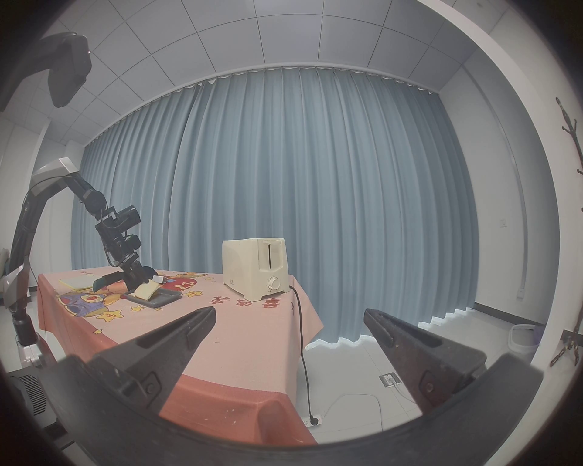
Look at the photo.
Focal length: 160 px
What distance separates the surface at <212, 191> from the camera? approximately 1.23 m
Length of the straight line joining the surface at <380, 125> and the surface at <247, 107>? approximately 1.35 m
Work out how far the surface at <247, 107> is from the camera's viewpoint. approximately 1.32 m
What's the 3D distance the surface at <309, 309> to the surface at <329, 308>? approximately 0.87 m
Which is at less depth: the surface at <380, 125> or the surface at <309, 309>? the surface at <309, 309>
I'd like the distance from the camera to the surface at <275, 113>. approximately 1.30 m
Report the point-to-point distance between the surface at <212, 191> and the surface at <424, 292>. approximately 2.13 m
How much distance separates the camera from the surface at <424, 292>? approximately 1.16 m
